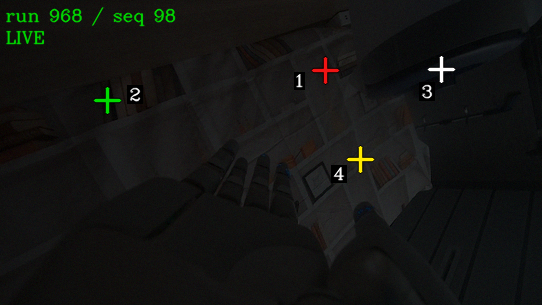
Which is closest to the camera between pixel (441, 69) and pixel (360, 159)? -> Pixel (441, 69).
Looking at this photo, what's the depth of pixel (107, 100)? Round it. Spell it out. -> Forty-three centimetres.
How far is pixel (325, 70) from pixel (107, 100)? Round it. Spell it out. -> Sixty-four centimetres.
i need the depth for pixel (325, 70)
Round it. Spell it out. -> Seventy-one centimetres.
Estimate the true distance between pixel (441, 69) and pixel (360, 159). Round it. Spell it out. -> Sixty-one centimetres.
